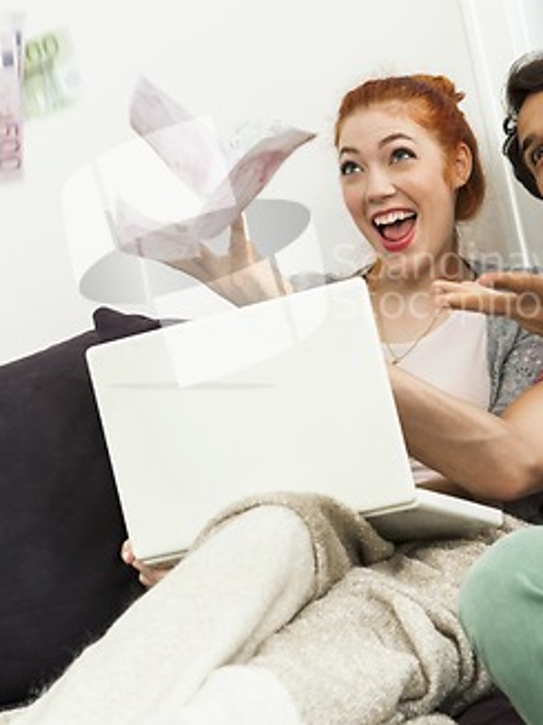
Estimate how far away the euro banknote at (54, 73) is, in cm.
255.7
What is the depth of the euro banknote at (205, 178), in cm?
232.2
